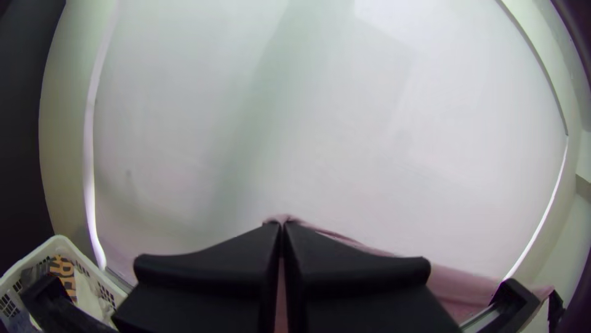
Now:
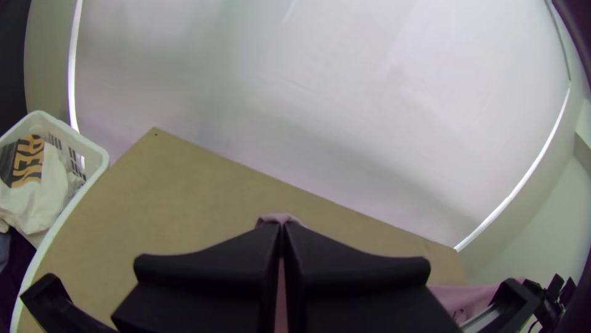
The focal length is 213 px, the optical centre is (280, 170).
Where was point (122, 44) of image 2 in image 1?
[133, 204]
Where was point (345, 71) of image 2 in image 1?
hidden
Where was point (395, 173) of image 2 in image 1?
hidden
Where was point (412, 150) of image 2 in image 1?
hidden
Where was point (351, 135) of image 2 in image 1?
hidden
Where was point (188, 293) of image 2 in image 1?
on the gripper
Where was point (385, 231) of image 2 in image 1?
out of view
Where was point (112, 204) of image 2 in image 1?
out of view
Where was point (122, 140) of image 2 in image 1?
hidden
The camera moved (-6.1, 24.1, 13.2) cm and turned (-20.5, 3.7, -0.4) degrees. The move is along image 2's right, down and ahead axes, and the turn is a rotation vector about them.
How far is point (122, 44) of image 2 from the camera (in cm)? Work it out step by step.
Same point in image 1: (133, 204)
Lens distortion: too large to triangulate
Depth ≈ 35.7 cm
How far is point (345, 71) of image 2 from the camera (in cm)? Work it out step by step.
Same point in image 1: hidden, so can't triangulate
Depth ≈ 41.7 cm
